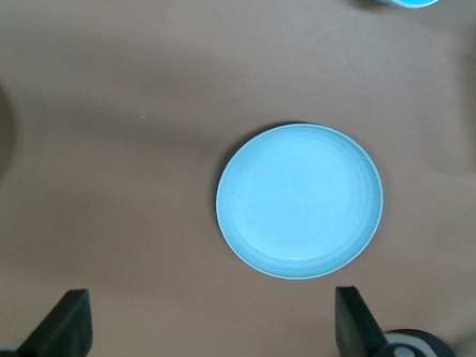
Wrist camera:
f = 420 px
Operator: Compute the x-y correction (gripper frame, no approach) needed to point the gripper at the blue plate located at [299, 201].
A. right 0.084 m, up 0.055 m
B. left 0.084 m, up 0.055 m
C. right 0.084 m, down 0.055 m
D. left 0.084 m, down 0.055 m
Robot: C. right 0.084 m, down 0.055 m
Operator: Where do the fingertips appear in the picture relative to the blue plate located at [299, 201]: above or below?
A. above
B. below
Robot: B. below
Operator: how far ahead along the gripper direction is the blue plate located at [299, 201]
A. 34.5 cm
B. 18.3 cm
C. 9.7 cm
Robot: A. 34.5 cm
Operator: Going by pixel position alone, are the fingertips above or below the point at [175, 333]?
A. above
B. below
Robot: A. above
